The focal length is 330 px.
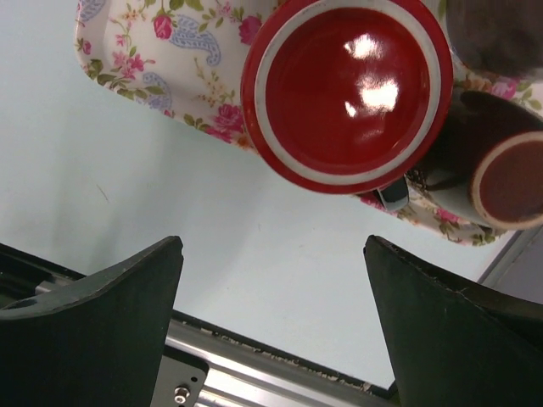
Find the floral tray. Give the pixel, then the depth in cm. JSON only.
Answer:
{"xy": [127, 42], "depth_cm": 20.5}

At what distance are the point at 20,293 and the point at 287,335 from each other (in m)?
0.233

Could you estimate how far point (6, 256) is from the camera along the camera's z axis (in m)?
0.277

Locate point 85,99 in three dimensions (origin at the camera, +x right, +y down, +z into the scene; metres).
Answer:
(-0.129, -0.072, 0.223)

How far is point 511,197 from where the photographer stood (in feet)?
0.449

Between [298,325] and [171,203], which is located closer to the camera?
[171,203]

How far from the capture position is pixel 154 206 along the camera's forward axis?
0.247 meters

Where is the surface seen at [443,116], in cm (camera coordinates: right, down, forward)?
(6.6, -3.5, 12.9)

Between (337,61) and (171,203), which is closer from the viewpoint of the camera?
(337,61)

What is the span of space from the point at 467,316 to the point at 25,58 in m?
0.279

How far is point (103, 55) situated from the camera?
206mm

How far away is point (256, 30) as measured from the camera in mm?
197

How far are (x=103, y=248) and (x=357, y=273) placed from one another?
201mm

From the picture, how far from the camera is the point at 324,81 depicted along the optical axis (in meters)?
0.126

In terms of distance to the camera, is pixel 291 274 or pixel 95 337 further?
pixel 291 274

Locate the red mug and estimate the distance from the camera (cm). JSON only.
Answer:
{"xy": [344, 89], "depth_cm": 12.7}

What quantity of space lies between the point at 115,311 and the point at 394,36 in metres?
0.127

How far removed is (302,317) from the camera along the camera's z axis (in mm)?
273

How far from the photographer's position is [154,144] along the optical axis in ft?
0.755
